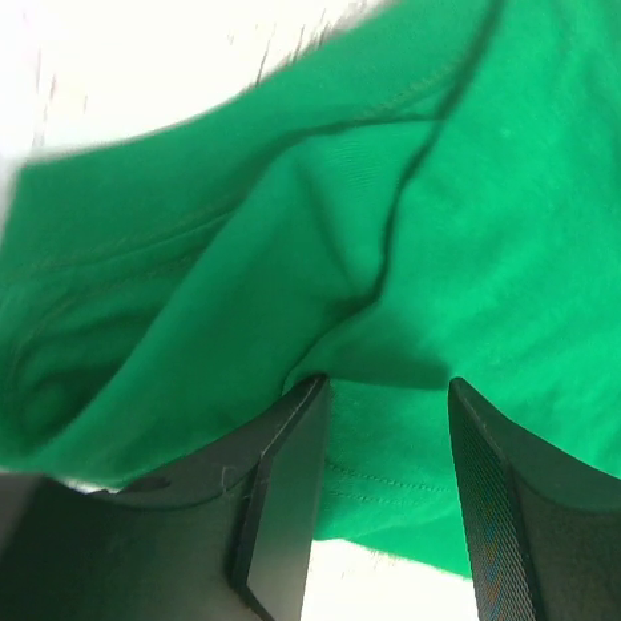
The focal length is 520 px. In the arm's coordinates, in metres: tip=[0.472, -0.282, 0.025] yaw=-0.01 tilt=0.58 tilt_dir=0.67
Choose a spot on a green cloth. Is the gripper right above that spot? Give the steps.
Green cloth: at (551, 202)
Spot straight below the gripper: (383, 384)
Offset right in the image ≈ 0.052 m
Offset up in the image ≈ 0.047 m
Image right, in the arm's axes = (cos(yaw), sin(yaw)) = (cos(-0.01), sin(-0.01)) = (1.000, -0.010)
Image up, in the arm's axes = (-sin(yaw), cos(yaw)) = (0.010, 1.000)
Move = offset right × image right + offset up × image up = 0.052 × (1.000, -0.010) + 0.047 × (0.010, 1.000) = (0.052, 0.046) m
New position = tip + move = (0.472, -0.282) + (0.052, 0.046) = (0.524, -0.236) m
Distance to move = √(0.052² + 0.046²) = 0.069 m
Lined up (within 0.02 m)? 0.069 ≥ 0.02, so no
